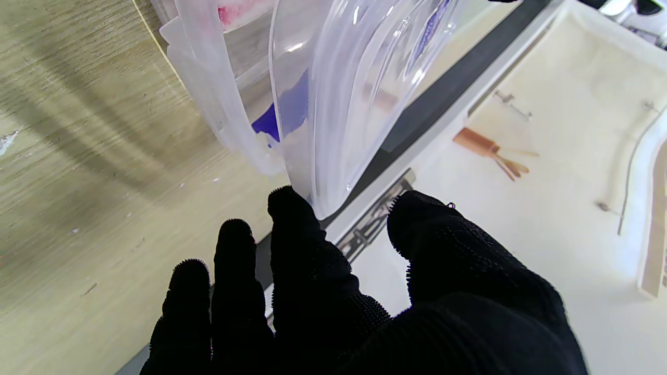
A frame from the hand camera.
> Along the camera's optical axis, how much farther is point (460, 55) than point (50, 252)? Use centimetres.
~45 cm
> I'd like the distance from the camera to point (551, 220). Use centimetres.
~58 cm
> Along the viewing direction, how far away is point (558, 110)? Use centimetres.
~68 cm
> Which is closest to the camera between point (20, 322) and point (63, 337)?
point (20, 322)
